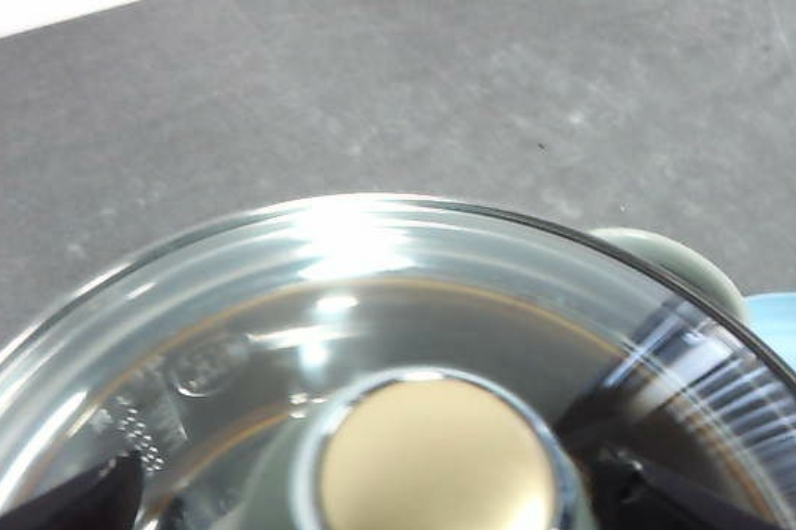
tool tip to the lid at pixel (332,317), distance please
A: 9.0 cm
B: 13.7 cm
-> A
